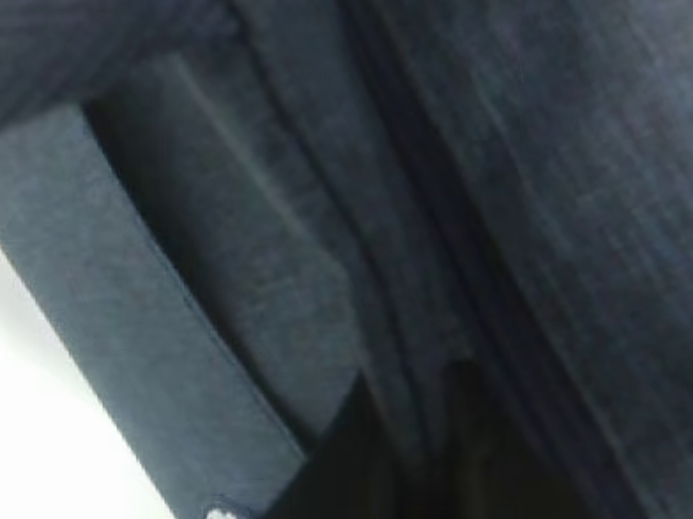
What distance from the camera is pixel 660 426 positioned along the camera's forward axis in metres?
0.116

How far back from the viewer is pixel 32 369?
26.5 centimetres

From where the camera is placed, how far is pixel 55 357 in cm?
26.5

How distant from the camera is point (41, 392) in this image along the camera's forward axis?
266mm

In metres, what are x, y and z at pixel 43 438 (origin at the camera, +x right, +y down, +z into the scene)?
(-0.088, 0.052, 0.267)

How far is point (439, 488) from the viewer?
93 mm

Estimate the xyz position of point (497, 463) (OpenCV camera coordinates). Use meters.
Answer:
(0.015, 0.021, 0.090)

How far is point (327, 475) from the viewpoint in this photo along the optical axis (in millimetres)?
89

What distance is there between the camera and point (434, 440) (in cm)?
9.7

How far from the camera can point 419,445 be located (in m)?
0.097

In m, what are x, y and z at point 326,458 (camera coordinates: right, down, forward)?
(-0.002, 0.021, 0.093)

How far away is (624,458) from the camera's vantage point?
0.387 ft
